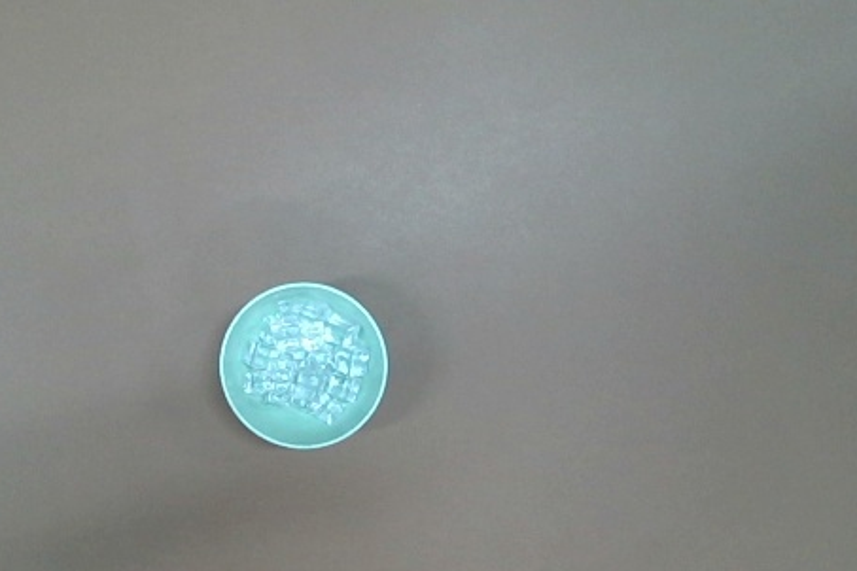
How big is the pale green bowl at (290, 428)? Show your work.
Real span ~ 13.7 cm
Edges: (303, 282), (303, 449)
Span in pixels = 449 - 282 = 167 px
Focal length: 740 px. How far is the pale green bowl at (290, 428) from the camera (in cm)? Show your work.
Distance from the camera = focal length * real span / span in pixels = 740 * 13.7 / 167 = 60.7 cm
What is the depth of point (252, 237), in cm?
62.4
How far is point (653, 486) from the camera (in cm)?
65.7
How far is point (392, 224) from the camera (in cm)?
62.4
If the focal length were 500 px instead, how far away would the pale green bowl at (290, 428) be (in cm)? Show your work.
Distance from the camera = focal length * real span / span in pixels = 500 * 13.7 / 167 = 41.0 cm
